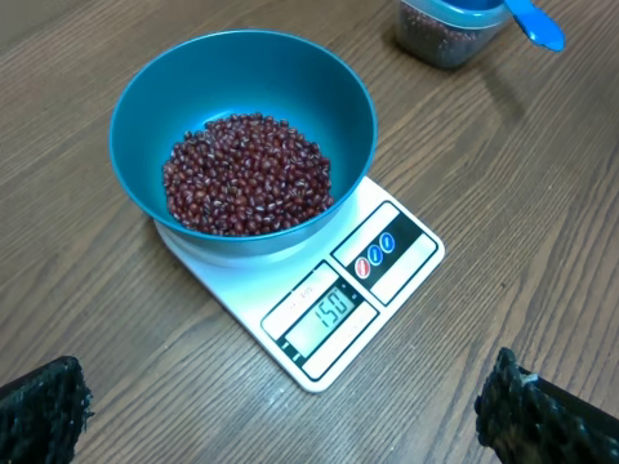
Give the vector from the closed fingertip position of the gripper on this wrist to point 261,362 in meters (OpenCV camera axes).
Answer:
(-0.029, 0.059, 0.200)

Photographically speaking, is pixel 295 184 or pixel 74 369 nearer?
pixel 74 369

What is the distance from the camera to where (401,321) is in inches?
12.31

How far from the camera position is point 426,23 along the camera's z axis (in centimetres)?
39.0

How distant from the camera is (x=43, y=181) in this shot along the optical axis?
0.357 meters

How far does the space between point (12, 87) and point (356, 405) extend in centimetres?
44.0

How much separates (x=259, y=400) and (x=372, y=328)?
9.2 cm

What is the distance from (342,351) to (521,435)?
0.205 m

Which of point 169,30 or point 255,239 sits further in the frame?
point 169,30

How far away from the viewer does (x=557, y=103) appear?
421 mm

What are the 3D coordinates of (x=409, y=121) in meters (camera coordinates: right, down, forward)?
(0.095, -0.105, 0.402)

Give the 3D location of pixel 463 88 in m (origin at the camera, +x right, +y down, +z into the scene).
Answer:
(0.154, -0.144, 0.426)

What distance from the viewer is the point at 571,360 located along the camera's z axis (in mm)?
306

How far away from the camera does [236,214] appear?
0.281 m

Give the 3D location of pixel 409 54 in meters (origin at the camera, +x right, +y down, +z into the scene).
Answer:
(0.105, -0.187, 0.446)

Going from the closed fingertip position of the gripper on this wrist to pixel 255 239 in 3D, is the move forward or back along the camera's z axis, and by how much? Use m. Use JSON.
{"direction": "forward", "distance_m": 0.131}

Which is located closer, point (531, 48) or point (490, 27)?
point (490, 27)

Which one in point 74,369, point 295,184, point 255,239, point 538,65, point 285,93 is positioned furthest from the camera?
point 538,65

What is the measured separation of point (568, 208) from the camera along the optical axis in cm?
36.5

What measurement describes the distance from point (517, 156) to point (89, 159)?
389 millimetres

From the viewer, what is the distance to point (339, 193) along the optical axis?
0.296 metres

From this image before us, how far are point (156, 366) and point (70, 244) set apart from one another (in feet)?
0.418

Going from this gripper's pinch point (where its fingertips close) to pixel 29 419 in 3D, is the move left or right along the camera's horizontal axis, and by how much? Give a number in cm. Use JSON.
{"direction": "left", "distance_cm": 4.7}

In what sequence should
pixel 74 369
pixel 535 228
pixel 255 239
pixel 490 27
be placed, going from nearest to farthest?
pixel 74 369
pixel 255 239
pixel 535 228
pixel 490 27

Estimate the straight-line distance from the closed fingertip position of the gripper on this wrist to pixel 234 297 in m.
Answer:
0.204

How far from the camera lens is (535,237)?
351mm

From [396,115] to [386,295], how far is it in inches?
7.47
